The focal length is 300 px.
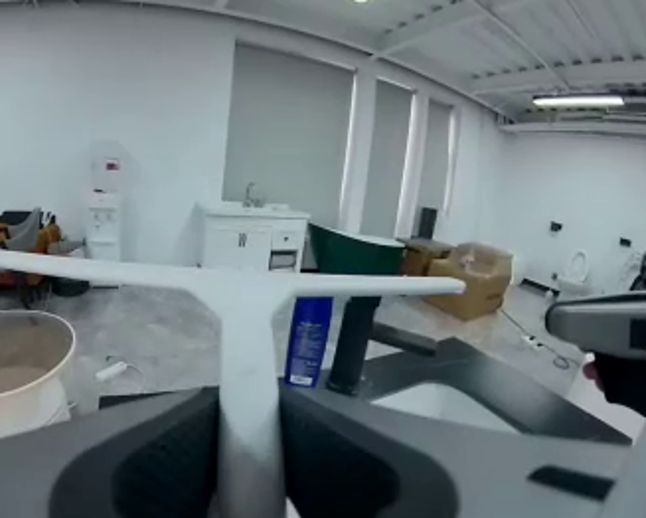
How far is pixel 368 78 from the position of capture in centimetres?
335.9

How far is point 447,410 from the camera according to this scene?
0.556 metres

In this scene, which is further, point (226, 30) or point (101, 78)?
point (226, 30)

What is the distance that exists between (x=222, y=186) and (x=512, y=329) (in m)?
3.261

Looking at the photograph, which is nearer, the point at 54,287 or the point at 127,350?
the point at 127,350

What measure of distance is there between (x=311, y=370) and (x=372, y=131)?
3.658 metres

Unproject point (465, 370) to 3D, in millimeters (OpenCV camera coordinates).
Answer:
(316, 239, 635)

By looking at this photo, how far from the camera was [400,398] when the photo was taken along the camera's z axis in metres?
0.522

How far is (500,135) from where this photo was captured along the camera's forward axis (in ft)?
15.689

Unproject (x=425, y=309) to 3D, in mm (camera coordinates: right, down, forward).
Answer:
(1035, 500, 3034)

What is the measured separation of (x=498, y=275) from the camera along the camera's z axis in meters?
3.014

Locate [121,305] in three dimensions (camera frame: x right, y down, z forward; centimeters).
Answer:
(-152.9, 38.3, 193.8)

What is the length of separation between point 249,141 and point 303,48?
1.225 m

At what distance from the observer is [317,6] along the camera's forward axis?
2.419 meters

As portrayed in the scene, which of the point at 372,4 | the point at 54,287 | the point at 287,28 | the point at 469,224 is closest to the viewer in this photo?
the point at 54,287

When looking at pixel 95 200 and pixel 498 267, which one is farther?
pixel 498 267

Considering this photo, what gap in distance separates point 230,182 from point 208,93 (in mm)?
916

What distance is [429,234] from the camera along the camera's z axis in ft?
15.212

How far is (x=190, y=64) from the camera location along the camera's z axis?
228.6 centimetres

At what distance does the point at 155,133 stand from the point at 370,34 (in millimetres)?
2569

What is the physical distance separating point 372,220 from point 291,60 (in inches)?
86.17

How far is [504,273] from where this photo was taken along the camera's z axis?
121.73 inches

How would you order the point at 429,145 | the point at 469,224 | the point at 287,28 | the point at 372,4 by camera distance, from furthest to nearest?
the point at 469,224 → the point at 429,145 → the point at 287,28 → the point at 372,4
